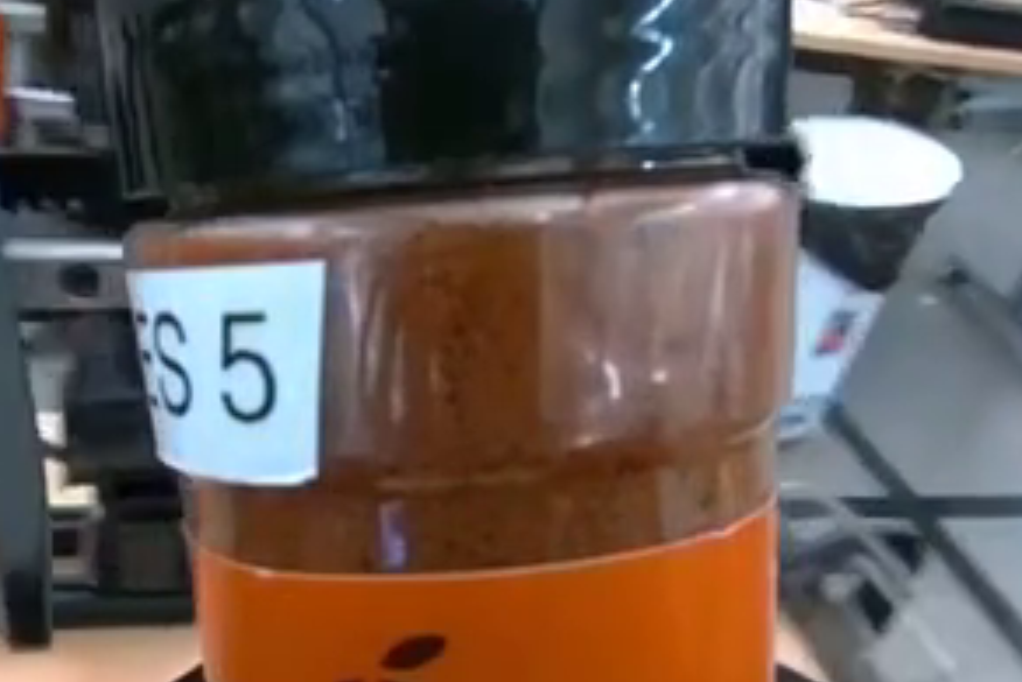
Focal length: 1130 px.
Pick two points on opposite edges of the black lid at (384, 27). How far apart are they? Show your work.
Actual size ≈ 4.4 cm
Endpoints: (99, 27), (785, 27)
Size in the image = 785 − 99 = 686 px
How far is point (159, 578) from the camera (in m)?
0.558
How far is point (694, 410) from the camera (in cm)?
6.6
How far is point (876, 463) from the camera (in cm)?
229.8
